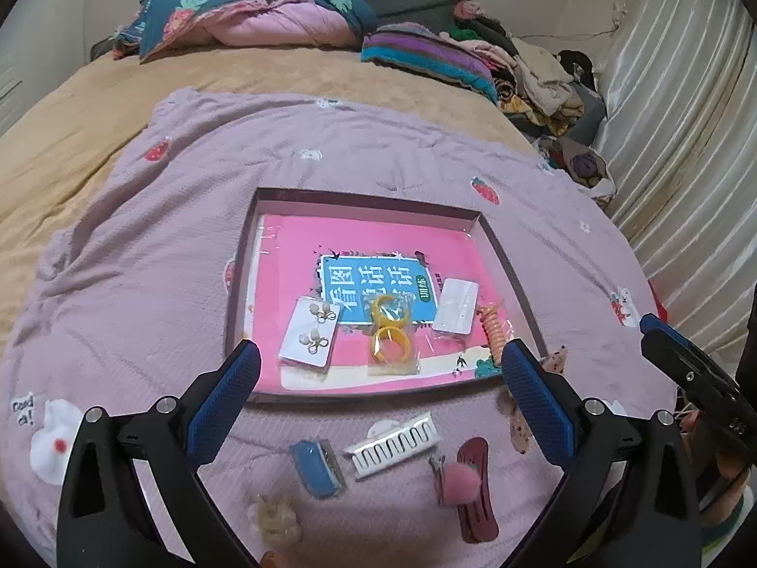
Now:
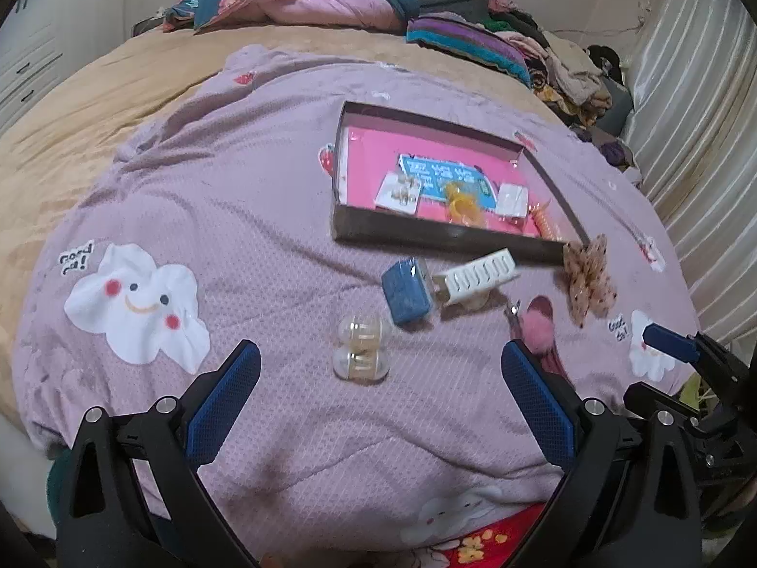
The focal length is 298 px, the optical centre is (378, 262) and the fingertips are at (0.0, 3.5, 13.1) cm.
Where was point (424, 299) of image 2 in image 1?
[330, 483]
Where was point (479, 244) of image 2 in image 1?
[402, 394]
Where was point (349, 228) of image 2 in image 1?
[253, 396]
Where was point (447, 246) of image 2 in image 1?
[364, 400]
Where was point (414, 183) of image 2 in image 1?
[329, 315]
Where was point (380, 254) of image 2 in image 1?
[288, 417]
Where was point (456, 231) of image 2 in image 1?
[370, 395]
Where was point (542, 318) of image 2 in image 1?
[469, 471]
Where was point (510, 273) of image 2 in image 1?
[430, 441]
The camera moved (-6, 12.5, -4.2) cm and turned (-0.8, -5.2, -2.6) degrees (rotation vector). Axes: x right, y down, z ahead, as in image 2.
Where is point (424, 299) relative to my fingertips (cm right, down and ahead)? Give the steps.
Same point in image 1: (330, 483)
Lens distortion: too large to triangulate
Depth ≈ 21.1 cm
Right of the camera = (x - centre x) × depth / focal length = (424 - 378) × 21.1 / 298 = 3.3 cm
Down from the camera = (y - centre y) × depth / focal length = (299 - 262) × 21.1 / 298 = 2.6 cm
From the fingertips = (right, down, depth) - fingertips = (3.3, 2.6, 21.1) - (0.0, 3.5, 13.1) = (3.3, -0.9, 8.0) cm
Would closing now pinch that exact spot? no
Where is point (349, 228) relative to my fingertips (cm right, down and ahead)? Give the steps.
Same point in image 1: (253, 396)
Lens distortion: too large to triangulate
Depth ≈ 24.5 cm
Right of the camera = (x - centre x) × depth / focal length = (349 - 378) × 24.5 / 298 = -2.4 cm
Down from the camera = (y - centre y) × depth / focal length = (228 - 262) × 24.5 / 298 = -2.8 cm
From the fingertips = (right, down, depth) - fingertips = (-2.4, -2.8, 24.5) - (0.0, 3.5, 13.1) = (-2.4, -6.3, 11.4) cm
Would closing now pinch that exact spot? no
